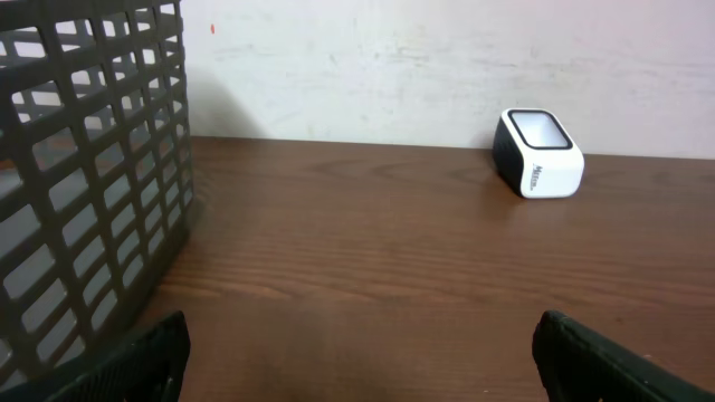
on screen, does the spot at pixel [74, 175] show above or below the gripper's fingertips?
The spot at pixel [74, 175] appears above the gripper's fingertips in the picture.

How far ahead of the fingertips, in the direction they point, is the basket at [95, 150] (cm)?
The basket at [95, 150] is 12.1cm ahead.

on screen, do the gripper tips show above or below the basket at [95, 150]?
In the camera image, the gripper tips are below the basket at [95, 150].

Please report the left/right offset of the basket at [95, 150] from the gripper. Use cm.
14.7cm left or so.

